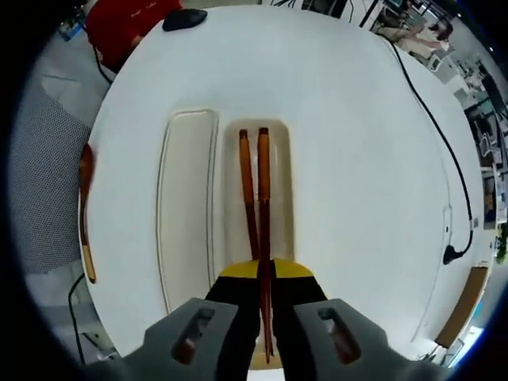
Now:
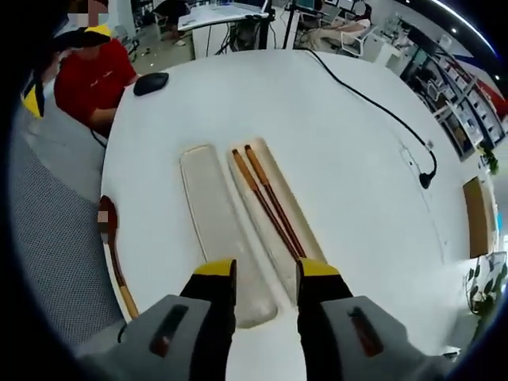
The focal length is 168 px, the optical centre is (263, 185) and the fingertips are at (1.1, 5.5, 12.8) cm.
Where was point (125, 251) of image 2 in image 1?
[94, 210]
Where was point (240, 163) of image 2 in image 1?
[244, 153]
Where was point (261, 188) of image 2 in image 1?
[256, 201]
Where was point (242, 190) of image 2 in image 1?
[230, 194]
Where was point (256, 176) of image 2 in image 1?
[257, 181]
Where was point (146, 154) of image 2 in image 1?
[141, 103]
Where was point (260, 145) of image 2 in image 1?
[280, 135]
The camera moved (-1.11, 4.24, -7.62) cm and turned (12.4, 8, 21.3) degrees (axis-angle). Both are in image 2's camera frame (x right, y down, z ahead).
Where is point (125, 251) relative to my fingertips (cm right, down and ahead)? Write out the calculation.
Match in image 1: (94, 210)
Lens distortion: too large to triangulate
Estimated depth ≈ 15.6 cm
Right of the camera ≈ -18.5 cm
Down from the camera ≈ 8.9 cm
Offset = (right, down, depth) − fingertips = (-18.5, 8.9, 15.6) − (1.1, 5.5, 12.8) = (-19.6, 3.4, 2.8) cm
Between the fingers? no
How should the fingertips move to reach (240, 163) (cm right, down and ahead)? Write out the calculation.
Match in image 1: (244, 153)
Lens distortion: small
With the camera's turn undone = (244, 153) rotated by (-12.4, -8, -21.3) degrees = (217, 202)
Parallax in y = 202 − 163 = 39 px
Pixels from centre = 202 − 185 = 17 px
Depth = (focal length × move down − pixels from centre × move ahead) ÷ parallax = (168 × 4.24 − 17 × (-7.62)) ÷ 39 = (712.32 − (-129.54)) ÷ 39 = 841.86 ÷ 39 = 21.6 cm
Right of the camera = (x − centre x) × depth ÷ focal length = (240 − 263) × 21.6 ÷ 168 = -3.0 cm
Down from the camera = (y − centre y) × depth ÷ focal length = (163 − 185) × 21.6 ÷ 168 = -2.8 cm
Offset = (right, down, depth) − fingertips = (-3.0, -2.8, 21.6) − (1.1, 5.5, 12.8) = (-4.1, -8.3, 8.8) cm
Between the fingers? no
